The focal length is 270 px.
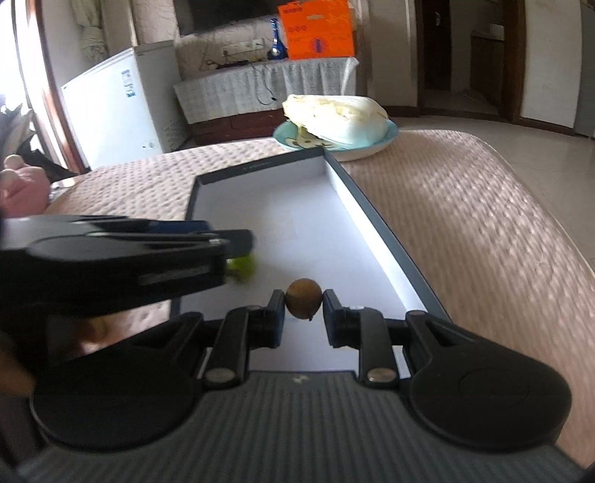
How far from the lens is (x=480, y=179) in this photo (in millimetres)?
323

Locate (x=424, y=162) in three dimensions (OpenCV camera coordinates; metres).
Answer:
(0.180, -0.096, 0.372)

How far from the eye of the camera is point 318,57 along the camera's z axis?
1429 millimetres

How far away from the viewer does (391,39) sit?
61.40 inches

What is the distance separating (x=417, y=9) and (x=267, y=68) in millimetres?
1188

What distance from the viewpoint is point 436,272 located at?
0.723ft

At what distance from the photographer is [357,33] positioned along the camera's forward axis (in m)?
1.559

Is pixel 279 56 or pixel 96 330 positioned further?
pixel 279 56

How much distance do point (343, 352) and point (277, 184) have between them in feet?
0.774

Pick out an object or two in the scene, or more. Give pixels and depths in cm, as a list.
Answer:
- white fridge [112,108]: 144.8 cm
- green tomato [244,269]: 23.8 cm
- small round brown fruit [303,303]: 13.2 cm

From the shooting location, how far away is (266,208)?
0.321 metres

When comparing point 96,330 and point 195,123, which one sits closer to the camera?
point 96,330

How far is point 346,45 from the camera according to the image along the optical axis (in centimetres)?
133.1

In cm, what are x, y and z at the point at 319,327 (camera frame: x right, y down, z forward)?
(1.3, 7.4, 19.6)

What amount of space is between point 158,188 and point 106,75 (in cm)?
167.6

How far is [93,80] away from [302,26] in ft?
4.787

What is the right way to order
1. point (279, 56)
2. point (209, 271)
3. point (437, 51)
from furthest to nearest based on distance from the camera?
point (437, 51), point (279, 56), point (209, 271)

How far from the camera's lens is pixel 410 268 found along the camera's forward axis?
182 millimetres
